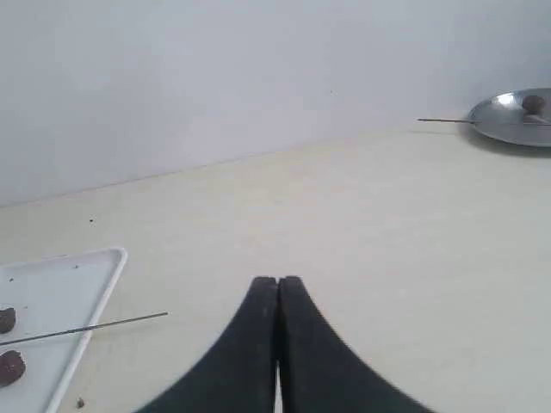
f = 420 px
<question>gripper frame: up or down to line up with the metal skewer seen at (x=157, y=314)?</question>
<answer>Down.</answer>
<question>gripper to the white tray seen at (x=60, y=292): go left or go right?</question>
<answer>Left.</answer>
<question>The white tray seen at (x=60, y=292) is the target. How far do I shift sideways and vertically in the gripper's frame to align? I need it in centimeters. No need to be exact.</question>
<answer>Left: 23 cm and down: 20 cm.</answer>
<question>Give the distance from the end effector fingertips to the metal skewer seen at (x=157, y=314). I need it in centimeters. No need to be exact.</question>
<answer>33 cm.</answer>
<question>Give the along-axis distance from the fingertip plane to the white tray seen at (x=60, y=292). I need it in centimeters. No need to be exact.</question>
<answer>30 cm.</answer>
